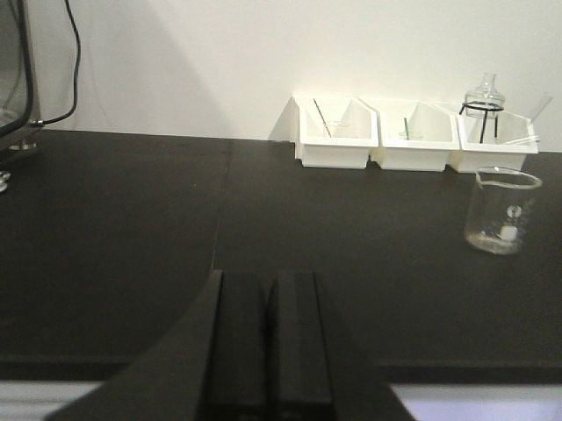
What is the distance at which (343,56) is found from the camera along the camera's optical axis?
0.99 meters

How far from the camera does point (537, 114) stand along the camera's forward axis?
1.06m

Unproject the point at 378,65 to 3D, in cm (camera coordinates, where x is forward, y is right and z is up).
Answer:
(100.2, 24.7, 29.0)

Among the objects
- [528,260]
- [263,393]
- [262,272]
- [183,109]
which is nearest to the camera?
[263,393]

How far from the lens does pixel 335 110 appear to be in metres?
1.02

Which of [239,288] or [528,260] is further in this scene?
[528,260]

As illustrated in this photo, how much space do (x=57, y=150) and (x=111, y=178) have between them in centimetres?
21.7

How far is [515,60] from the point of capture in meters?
1.01

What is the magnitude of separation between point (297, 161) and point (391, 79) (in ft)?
1.07

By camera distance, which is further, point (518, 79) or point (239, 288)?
point (518, 79)

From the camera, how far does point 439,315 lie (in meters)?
0.43

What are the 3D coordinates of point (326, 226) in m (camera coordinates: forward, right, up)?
(0.603, 0.078, -0.049)

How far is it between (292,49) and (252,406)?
97.5cm

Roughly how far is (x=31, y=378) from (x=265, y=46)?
801mm

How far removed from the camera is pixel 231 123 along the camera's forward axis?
1029 mm

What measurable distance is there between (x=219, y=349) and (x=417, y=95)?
1.04m

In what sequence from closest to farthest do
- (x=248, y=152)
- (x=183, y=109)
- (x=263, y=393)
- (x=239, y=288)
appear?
1. (x=263, y=393)
2. (x=239, y=288)
3. (x=248, y=152)
4. (x=183, y=109)

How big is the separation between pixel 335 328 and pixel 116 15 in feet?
3.29

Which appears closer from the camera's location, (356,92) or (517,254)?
(517,254)

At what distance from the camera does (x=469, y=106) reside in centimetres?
89.7

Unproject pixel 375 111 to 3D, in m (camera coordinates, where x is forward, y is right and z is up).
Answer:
(0.869, 0.210, 0.159)

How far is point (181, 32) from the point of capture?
95.7 cm

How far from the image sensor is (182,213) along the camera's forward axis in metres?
0.62
